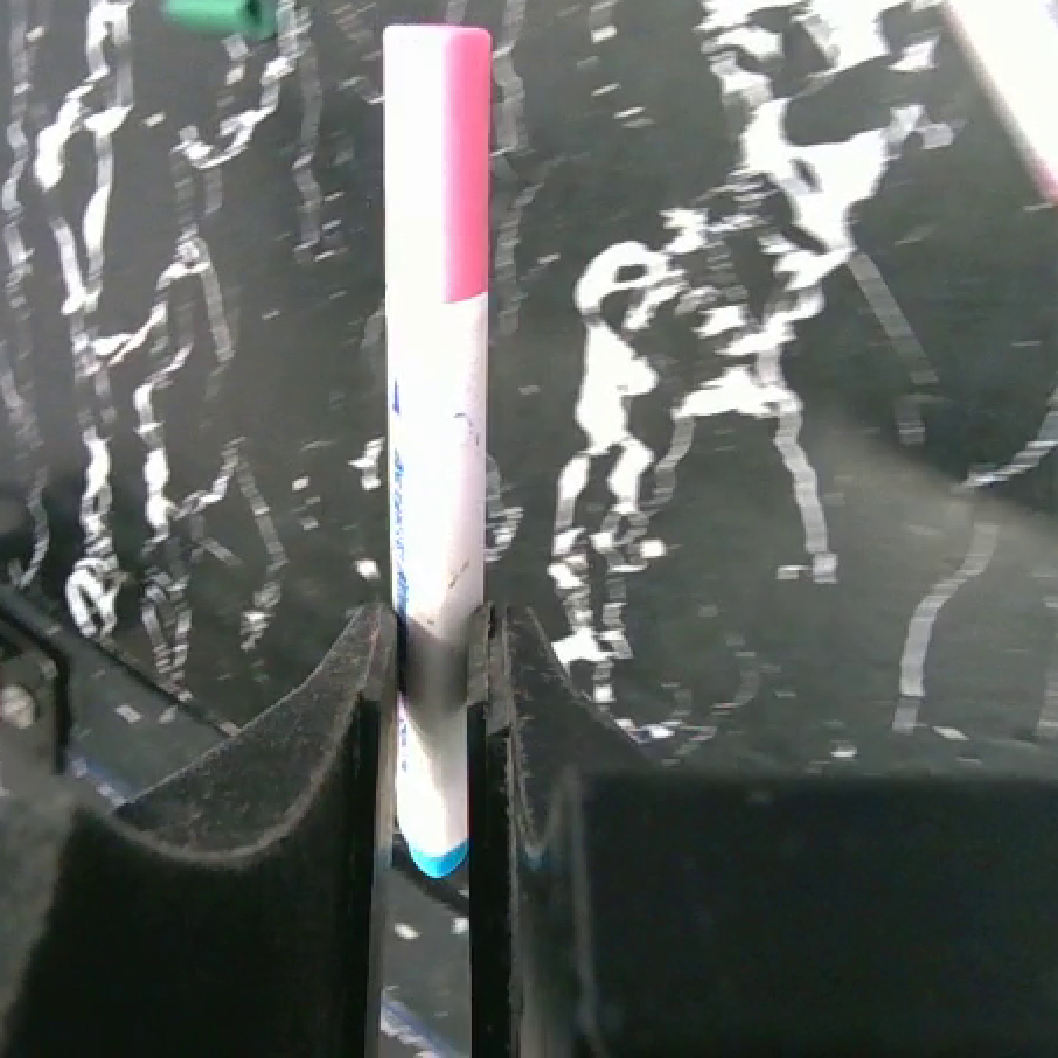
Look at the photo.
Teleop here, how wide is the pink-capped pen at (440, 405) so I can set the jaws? 1.2 cm
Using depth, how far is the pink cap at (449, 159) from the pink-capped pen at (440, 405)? 2.9 cm
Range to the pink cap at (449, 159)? 11.4 cm
